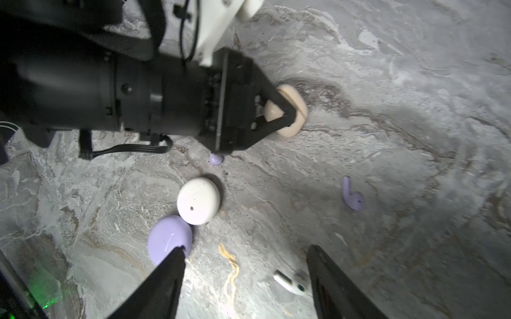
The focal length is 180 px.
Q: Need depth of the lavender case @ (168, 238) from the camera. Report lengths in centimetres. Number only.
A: 19.1
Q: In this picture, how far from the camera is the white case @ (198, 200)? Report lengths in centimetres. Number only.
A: 19.8
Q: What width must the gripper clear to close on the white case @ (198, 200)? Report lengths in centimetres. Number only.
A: 4.8
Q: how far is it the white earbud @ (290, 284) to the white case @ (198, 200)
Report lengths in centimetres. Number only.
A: 12.2
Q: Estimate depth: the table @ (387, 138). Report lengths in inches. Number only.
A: 7.9
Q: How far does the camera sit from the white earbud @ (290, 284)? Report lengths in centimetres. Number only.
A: 17.4
